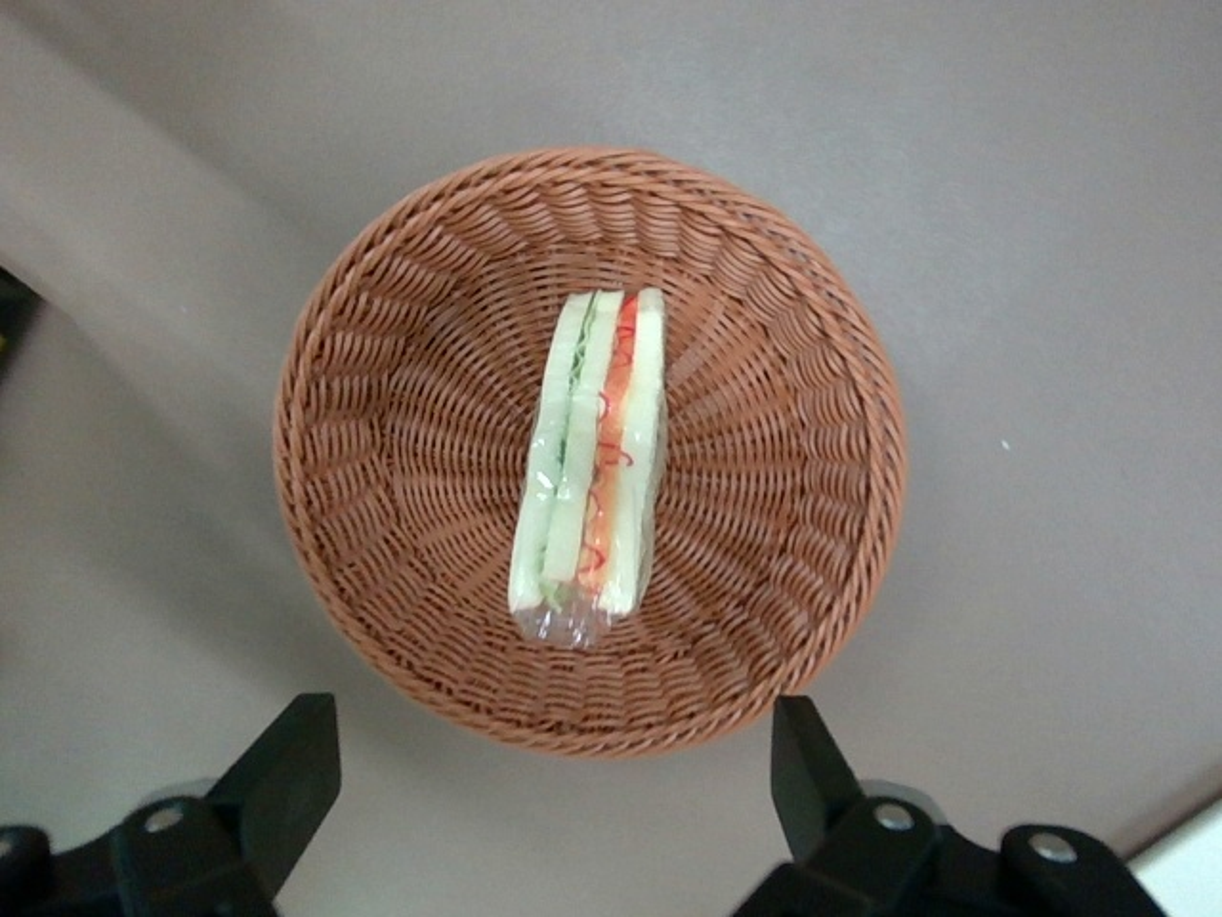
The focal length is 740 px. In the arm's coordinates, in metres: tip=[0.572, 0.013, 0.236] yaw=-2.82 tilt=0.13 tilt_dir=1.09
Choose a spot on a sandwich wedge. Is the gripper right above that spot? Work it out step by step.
Sandwich wedge: at (594, 461)
Where the gripper would land: (613, 522)
Gap right in the image ≈ -0.008 m
Gap up in the image ≈ 0.020 m
Image right, in the arm's axes = (cos(yaw), sin(yaw)) = (cos(-2.82), sin(-2.82)) = (-0.949, -0.316)
Image up, in the arm's axes = (-sin(yaw), cos(yaw)) = (0.316, -0.949)
Move = gap right × image right + gap up × image up = -0.008 × (-0.949, -0.316) + 0.020 × (0.316, -0.949) = (0.014, -0.016) m
Goal = tip + move = (0.572, 0.013) + (0.014, -0.016) = (0.586, -0.003) m
Distance to move = √(0.014² + (-0.016)²) = 0.021 m
Lined up (within 0.02 m)? 0.021 ≥ 0.02, so no
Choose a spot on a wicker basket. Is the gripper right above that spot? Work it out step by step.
Wicker basket: at (384, 461)
Where the gripper would land: (613, 522)
Gap right in the image ≈ -0.132 m
Gap up in the image ≈ -0.003 m
Image right, in the arm's axes = (cos(yaw), sin(yaw)) = (cos(-2.82), sin(-2.82)) = (-0.949, -0.316)
Image up, in the arm's axes = (-sin(yaw), cos(yaw)) = (0.316, -0.949)
Move = gap right × image right + gap up × image up = -0.132 × (-0.949, -0.316) + (-0.003) × (0.316, -0.949) = (0.124, 0.045) m
Goal = tip + move = (0.572, 0.013) + (0.124, 0.045) = (0.696, 0.058) m
Distance to move = √(0.124² + 0.045²) = 0.132 m
Lined up (within 0.02 m)? 0.132 ≥ 0.02, so no
